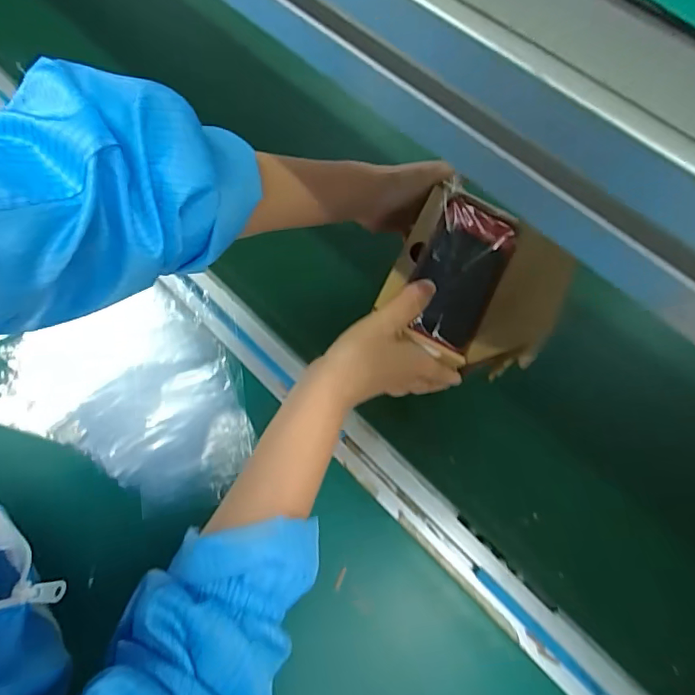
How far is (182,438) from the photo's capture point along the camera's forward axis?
18.66 inches

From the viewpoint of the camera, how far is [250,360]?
519mm

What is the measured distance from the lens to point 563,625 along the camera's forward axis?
0.427 meters

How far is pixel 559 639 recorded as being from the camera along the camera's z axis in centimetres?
42.3

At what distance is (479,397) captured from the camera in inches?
19.61

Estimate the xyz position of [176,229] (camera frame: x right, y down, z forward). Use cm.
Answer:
(-10.7, -7.4, 30.7)

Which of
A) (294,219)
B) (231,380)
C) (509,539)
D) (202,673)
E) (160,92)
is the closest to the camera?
(202,673)

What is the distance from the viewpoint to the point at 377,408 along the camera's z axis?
19.58 inches

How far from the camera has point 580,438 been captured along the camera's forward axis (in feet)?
1.602

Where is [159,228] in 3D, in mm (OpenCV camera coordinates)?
(-118, -74, 308)

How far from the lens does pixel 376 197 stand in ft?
1.365

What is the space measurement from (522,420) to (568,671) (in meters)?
0.215

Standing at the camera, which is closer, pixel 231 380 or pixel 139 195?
pixel 139 195

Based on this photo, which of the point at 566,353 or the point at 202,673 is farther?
the point at 566,353

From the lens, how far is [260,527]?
10.95 inches

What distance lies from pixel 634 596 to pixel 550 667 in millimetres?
98

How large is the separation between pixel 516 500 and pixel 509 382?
0.115 metres

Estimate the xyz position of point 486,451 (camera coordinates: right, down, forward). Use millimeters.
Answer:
(137, 103, 484)

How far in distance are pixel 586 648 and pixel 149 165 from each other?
50.9 centimetres

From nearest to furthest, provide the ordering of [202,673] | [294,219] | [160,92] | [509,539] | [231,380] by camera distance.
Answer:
1. [202,673]
2. [160,92]
3. [294,219]
4. [509,539]
5. [231,380]

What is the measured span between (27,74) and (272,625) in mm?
351

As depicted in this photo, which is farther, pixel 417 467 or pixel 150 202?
pixel 417 467

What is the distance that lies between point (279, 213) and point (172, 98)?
0.117m
